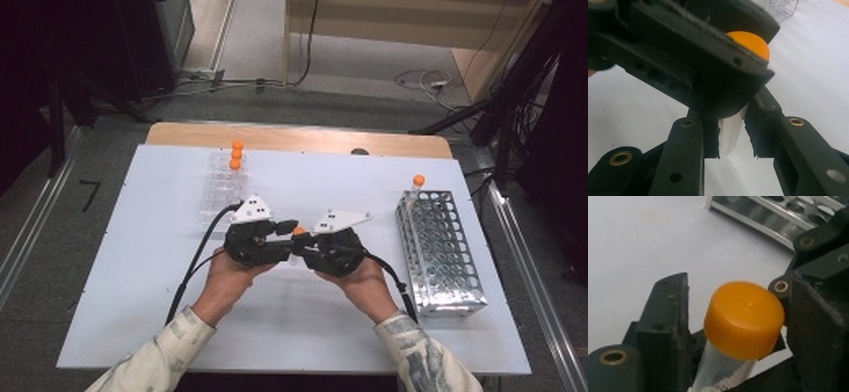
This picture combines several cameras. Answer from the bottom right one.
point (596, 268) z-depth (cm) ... 27.3
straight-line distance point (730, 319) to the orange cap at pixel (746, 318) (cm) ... 0.4
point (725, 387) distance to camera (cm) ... 10.9
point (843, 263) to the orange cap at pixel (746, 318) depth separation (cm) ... 3.7
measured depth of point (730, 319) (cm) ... 9.1
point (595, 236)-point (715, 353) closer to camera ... point (715, 353)
